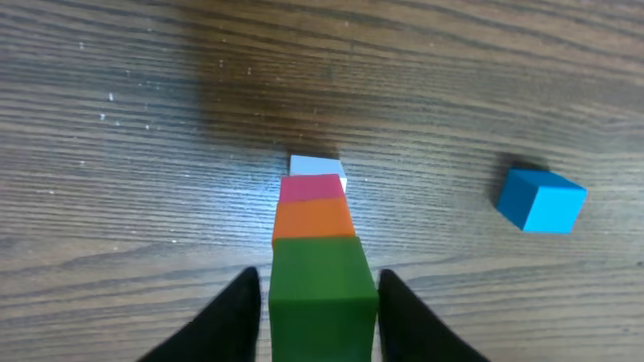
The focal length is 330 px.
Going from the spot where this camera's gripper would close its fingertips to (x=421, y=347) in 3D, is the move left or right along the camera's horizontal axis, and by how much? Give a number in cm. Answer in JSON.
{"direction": "right", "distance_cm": 1.9}

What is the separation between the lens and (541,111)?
6.73 inches

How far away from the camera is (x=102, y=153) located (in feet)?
0.531

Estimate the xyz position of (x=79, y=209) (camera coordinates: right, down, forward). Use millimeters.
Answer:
(-127, 13, 172)

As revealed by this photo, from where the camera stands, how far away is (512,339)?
23.5 cm

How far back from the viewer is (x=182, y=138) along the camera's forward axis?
0.533 ft

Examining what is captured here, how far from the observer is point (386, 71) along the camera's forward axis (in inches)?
6.20

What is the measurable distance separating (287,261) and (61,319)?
0.194 meters

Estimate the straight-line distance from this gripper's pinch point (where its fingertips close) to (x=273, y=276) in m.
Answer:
0.021

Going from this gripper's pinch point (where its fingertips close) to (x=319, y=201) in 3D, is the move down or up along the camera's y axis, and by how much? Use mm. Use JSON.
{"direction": "up", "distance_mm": 24}

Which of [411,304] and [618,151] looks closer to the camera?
[411,304]

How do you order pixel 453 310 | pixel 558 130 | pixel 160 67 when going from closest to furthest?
pixel 160 67 < pixel 558 130 < pixel 453 310

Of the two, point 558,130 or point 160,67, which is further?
point 558,130

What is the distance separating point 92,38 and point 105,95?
0.024 metres

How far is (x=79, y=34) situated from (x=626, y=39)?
0.840 ft

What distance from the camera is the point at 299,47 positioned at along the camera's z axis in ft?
0.495

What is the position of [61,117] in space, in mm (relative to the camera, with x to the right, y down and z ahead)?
(-122, -32, 154)

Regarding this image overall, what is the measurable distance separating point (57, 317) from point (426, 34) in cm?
26.0

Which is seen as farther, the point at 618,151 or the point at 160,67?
the point at 618,151

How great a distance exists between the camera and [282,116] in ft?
0.532

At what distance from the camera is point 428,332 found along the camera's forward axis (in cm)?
6.5

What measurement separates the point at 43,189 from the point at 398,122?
18.4 cm

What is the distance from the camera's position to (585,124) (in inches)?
6.92

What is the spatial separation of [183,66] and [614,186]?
0.245 meters

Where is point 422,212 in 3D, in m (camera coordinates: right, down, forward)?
(0.058, 0.016, 0.189)

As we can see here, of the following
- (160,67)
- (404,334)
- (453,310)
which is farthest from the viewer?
(453,310)

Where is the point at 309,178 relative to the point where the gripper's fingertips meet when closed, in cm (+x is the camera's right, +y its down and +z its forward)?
(-0.5, -3.3, 4.0)
